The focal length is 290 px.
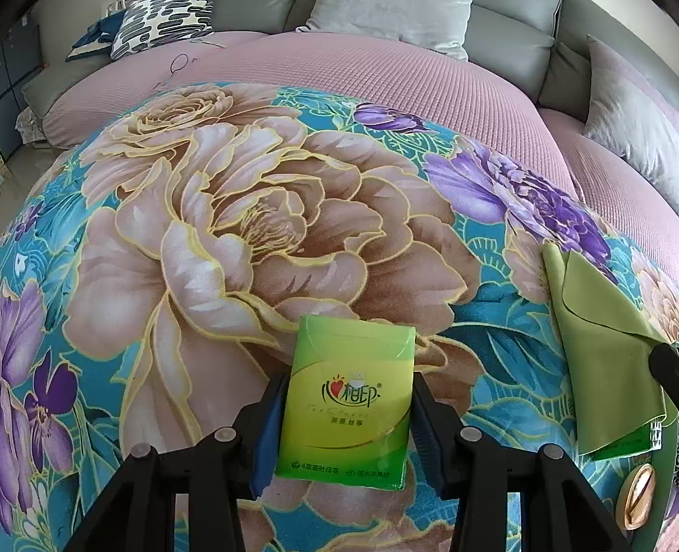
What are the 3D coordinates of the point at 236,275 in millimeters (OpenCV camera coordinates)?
(-54, -1, 146)

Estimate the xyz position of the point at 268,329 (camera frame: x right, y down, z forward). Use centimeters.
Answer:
(-3.3, 2.5, 13.3)

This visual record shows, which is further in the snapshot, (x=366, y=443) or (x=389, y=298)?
(x=389, y=298)

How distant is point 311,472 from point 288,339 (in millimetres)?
63

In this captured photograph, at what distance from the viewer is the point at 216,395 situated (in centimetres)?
11.5

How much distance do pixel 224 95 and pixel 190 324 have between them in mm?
273

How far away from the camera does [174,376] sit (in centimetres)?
11.7

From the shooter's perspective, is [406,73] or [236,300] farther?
[406,73]

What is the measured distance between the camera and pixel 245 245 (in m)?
0.155

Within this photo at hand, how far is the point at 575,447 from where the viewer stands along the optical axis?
0.339 ft

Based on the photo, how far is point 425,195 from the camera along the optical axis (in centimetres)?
19.2

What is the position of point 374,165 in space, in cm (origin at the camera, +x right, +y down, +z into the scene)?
(2.6, -8.2, 20.4)

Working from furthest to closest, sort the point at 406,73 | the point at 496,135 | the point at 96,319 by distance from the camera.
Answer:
the point at 406,73
the point at 496,135
the point at 96,319

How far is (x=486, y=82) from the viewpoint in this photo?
0.412 metres

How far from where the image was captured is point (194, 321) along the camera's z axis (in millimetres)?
131

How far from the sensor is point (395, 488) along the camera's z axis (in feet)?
0.265

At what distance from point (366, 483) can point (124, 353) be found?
13.1 cm

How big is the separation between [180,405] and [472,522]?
0.411ft

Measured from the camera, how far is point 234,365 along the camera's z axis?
123 millimetres

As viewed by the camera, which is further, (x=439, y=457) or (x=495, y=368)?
(x=495, y=368)

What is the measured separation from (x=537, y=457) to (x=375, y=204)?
16.1 centimetres

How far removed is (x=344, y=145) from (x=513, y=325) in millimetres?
177

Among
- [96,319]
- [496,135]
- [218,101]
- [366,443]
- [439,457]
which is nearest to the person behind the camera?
[439,457]
